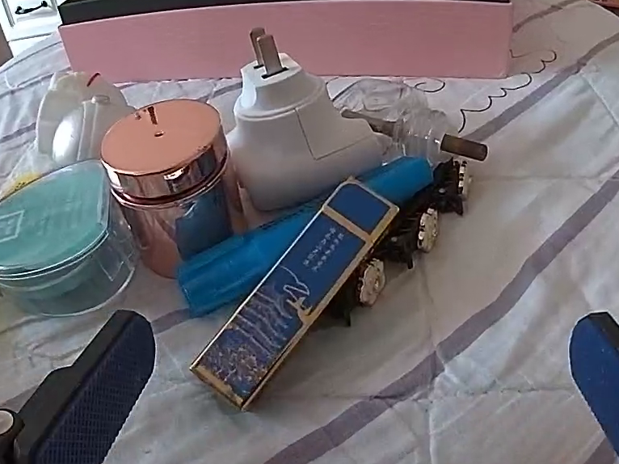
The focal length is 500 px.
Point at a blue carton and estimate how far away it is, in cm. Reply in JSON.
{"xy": [347, 226], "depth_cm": 15.4}
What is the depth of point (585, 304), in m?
0.155
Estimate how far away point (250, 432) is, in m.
0.128
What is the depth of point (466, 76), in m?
0.278
